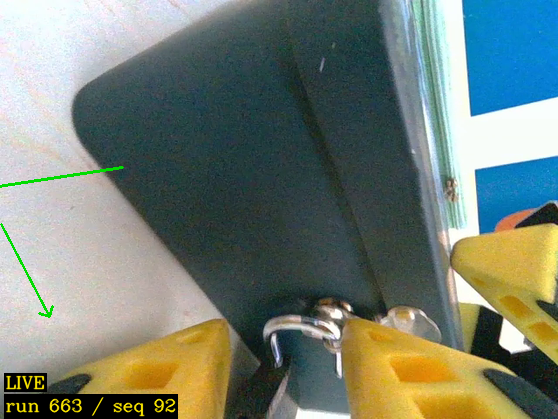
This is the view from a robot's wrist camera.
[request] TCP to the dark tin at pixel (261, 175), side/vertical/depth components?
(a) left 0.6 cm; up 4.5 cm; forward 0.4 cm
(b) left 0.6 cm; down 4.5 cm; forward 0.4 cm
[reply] a
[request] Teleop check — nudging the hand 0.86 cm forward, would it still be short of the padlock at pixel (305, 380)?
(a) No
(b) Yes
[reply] b
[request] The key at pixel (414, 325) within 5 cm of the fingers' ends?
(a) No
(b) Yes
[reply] b
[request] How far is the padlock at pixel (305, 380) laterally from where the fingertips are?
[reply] Right 0.8 cm.
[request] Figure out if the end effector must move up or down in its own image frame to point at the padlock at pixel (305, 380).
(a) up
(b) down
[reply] b
